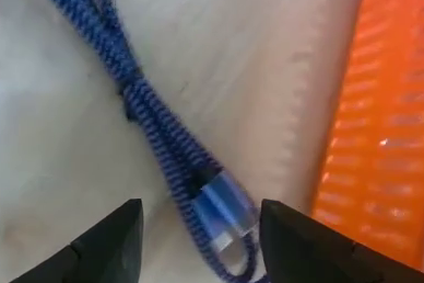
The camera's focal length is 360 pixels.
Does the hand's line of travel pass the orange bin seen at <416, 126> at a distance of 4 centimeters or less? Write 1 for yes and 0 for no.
0
